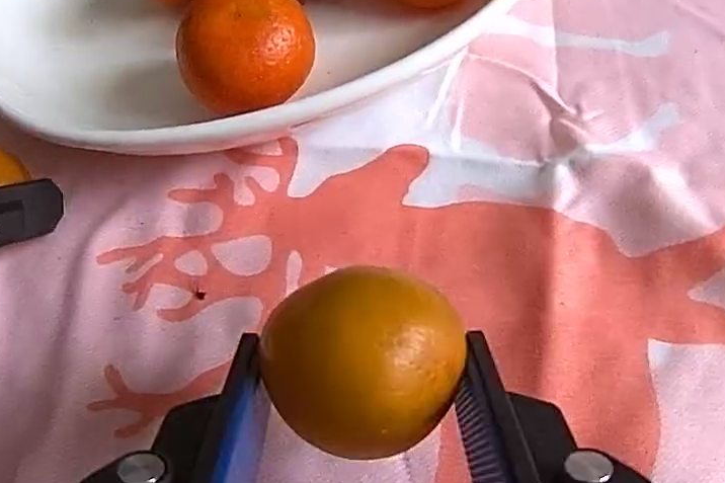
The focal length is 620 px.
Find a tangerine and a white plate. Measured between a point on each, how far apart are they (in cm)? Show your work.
Tangerine: at (243, 46), depth ≈ 17.7 cm
White plate: at (74, 64), depth ≈ 23.7 cm
Difference in the image plane ≈ 8.7 cm
Depth difference = 23.7 - 17.7 = 6.0 cm
Total distance = sqrt(difference in the image plane^2 + depth difference^2) = sqrt(8.7^2 + 6.0^2) = 10.6 cm
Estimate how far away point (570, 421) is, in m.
0.136
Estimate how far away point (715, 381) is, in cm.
13.3
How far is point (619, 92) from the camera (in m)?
0.193
